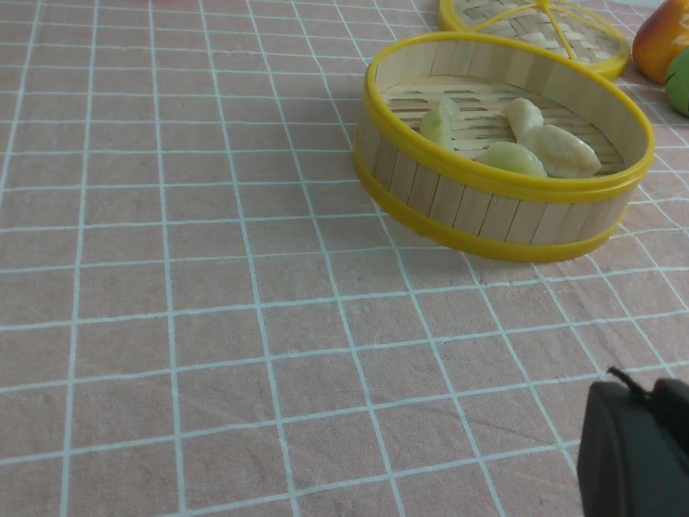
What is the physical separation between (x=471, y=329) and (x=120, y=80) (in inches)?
13.93

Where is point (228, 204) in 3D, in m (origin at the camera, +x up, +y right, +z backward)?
(0.037, -0.079, -0.453)

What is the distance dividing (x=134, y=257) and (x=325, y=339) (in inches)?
4.97

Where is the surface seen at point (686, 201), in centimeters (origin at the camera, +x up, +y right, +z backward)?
(5.1, 30.2, -55.7)

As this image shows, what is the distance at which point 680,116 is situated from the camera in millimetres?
662

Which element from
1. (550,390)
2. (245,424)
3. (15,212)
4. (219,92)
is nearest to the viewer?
(245,424)

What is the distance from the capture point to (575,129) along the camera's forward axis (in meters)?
0.53

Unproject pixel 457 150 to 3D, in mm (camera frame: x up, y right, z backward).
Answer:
(83, 87, -493)

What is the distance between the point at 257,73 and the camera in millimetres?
598

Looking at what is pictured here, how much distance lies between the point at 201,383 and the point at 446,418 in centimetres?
13.0

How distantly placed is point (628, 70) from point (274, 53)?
0.39 metres

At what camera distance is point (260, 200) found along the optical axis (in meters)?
0.46

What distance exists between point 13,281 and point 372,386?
0.21 m

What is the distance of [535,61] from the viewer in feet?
1.80

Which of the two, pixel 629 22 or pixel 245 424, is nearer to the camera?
pixel 245 424

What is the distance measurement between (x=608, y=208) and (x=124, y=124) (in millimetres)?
359

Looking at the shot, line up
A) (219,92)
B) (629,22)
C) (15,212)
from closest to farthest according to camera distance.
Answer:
(15,212)
(219,92)
(629,22)

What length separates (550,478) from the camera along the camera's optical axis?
1.076ft

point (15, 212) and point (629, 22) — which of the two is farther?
point (629, 22)

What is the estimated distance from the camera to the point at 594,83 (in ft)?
1.71

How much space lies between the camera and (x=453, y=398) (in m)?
0.36

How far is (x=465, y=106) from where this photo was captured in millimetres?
547

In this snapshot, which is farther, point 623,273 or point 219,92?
point 219,92
